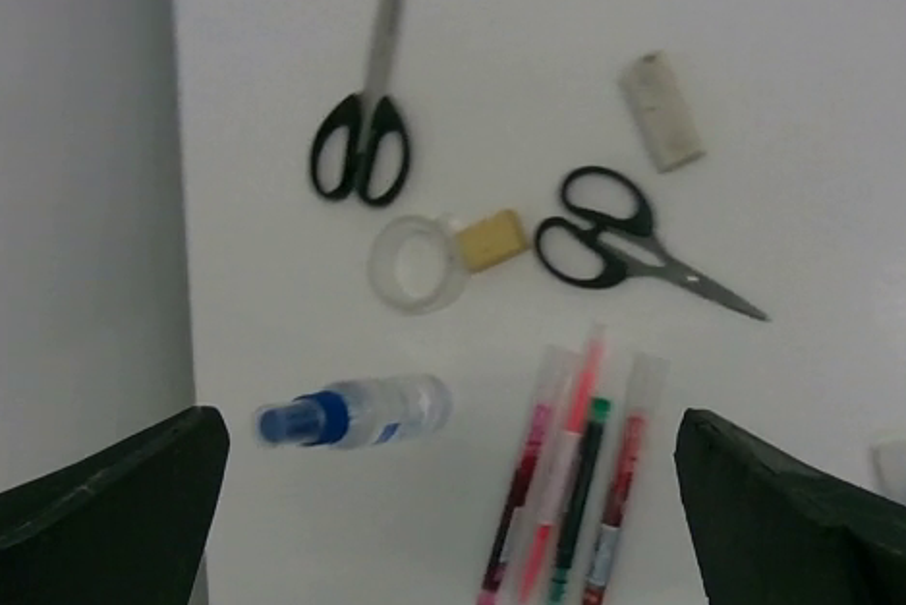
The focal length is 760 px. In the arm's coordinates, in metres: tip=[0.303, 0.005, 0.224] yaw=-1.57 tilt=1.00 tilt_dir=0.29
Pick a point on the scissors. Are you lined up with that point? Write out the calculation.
Scissors: pixel (636, 229)
Spot straight below the gripper: (660, 396)
Error right in the image ≈ -0.009 m
Error up in the image ≈ 0.079 m
Image right, in the arm's axes = (cos(yaw), sin(yaw)) = (cos(-1.57), sin(-1.57)) = (0.001, -1.000)
Image up, in the arm's axes = (-sin(yaw), cos(yaw)) = (1.000, 0.001)
Move = error right · image right + error up · image up = -0.009 · (0.001, -1.000) + 0.079 · (1.000, 0.001) = (0.079, 0.009) m
New position = tip + move = (0.303, 0.005) + (0.079, 0.009) = (0.382, 0.014) m
Distance to move = √(0.079² + 0.009²) = 0.080 m
Lined up (within 0.02 m)? 0.080 ≥ 0.02, so no
